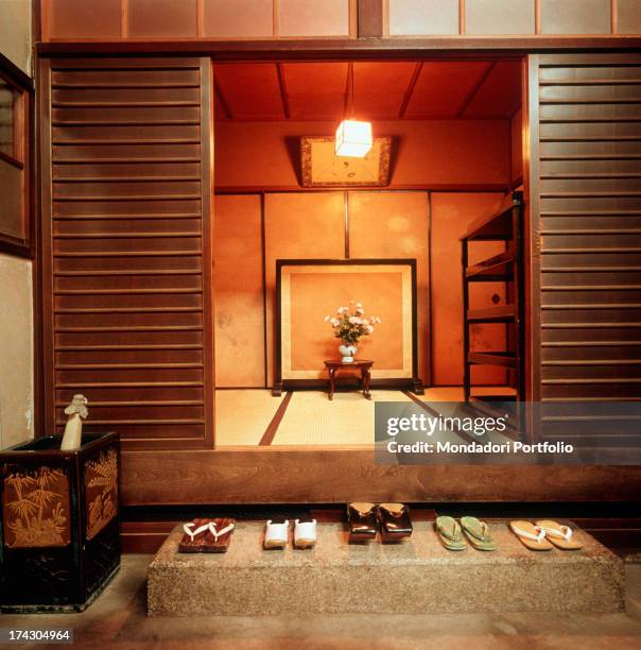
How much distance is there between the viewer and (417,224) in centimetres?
517

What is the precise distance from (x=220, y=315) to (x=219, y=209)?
49.1 inches

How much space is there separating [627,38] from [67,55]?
305 centimetres

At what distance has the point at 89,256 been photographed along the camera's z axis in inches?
96.4

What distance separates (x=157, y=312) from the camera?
245cm

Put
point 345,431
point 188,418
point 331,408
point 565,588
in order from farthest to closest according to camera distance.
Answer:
point 331,408 > point 345,431 > point 188,418 > point 565,588

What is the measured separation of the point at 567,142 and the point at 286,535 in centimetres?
253

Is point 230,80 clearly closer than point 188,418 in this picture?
No

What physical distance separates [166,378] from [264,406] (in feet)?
5.33

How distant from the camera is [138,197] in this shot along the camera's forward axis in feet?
8.02

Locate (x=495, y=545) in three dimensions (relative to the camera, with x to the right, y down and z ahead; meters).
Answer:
(0.80, 1.01, 2.04)

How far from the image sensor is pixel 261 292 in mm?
5258

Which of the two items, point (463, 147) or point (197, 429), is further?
point (463, 147)

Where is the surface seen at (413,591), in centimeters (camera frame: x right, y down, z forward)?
(41, 117, 196)

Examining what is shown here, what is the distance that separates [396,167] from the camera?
5.16 meters

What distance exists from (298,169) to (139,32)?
2.84 m

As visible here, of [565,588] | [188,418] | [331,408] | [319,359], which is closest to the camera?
[565,588]

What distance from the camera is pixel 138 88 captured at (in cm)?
246

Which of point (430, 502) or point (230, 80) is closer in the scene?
point (430, 502)

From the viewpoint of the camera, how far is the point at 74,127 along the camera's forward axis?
2457 millimetres

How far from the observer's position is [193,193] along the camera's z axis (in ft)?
8.04

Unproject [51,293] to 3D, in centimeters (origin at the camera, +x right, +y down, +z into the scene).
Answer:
(-147, -17, 244)

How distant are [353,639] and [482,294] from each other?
413 cm
